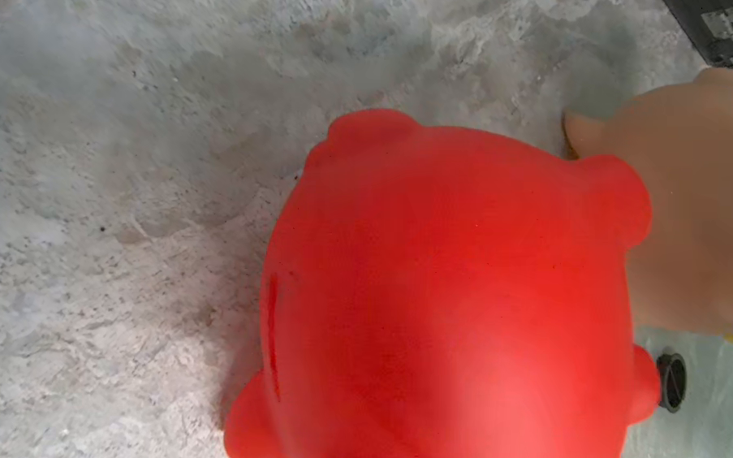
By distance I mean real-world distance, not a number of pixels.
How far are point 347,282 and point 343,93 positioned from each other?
102 millimetres

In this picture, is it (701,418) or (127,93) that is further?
(701,418)

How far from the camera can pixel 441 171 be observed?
136 millimetres

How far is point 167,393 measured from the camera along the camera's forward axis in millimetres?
175

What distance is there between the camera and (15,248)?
5.75 inches

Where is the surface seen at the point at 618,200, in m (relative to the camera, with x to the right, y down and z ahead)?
(0.071, -0.008, 0.158)

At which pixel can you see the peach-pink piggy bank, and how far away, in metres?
[722,205], 0.240 metres

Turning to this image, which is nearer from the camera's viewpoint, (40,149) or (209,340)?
(40,149)

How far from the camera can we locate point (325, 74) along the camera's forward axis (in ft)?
0.678

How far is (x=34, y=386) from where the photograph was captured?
0.495 feet

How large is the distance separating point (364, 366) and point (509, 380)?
33 millimetres

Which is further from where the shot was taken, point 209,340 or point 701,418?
point 701,418

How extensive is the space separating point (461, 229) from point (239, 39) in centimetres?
10.6

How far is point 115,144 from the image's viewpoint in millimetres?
161

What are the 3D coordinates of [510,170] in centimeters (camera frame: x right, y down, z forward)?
(3.6, -1.4, 14.0)

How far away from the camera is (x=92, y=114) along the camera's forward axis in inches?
6.15

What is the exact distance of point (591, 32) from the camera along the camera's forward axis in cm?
32.4

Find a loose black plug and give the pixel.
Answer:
(670,380)

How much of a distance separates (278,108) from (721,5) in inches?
12.97
